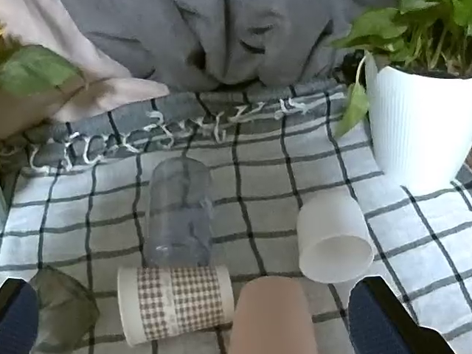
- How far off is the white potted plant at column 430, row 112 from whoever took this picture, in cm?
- around 36.3cm
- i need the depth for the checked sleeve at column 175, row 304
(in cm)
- around 34.4cm
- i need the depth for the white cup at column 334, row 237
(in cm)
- around 35.1cm
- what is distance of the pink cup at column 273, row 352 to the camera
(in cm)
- around 28.5cm
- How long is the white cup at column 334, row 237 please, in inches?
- around 3.4in
